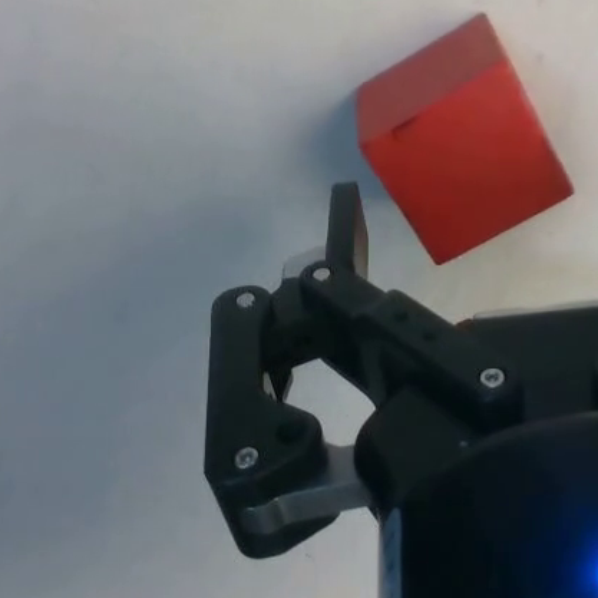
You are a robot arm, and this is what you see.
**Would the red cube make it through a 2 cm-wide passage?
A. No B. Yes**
A.

